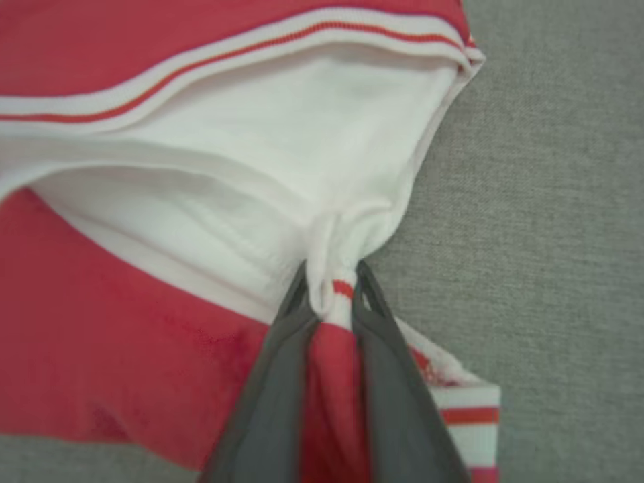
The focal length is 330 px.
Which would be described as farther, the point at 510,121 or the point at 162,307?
the point at 510,121

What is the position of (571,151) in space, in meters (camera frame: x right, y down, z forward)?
(0.085, -0.030, 0.111)

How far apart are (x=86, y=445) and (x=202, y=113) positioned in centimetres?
10.6

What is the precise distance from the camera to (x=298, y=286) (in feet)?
0.278

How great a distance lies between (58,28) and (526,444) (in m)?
0.219

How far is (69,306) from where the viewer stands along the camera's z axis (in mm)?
95

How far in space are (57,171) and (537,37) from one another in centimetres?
18.1

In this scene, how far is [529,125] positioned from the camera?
114 mm

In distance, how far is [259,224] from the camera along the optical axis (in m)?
0.095

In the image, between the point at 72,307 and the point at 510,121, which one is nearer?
the point at 72,307

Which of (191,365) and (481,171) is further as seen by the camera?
(481,171)

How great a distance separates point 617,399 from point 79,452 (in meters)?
0.152

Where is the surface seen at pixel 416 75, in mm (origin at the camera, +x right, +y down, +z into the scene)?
(29, -51, 102)

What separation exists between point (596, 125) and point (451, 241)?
7.1 centimetres

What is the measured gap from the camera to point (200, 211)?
9.7 centimetres

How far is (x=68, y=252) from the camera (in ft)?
0.327

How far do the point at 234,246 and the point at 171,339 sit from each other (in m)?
0.031

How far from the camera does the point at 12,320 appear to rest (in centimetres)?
9.4

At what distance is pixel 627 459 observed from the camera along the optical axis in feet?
0.277

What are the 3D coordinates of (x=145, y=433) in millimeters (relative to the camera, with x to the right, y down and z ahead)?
(-47, 51, 87)

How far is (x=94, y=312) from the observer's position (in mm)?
94
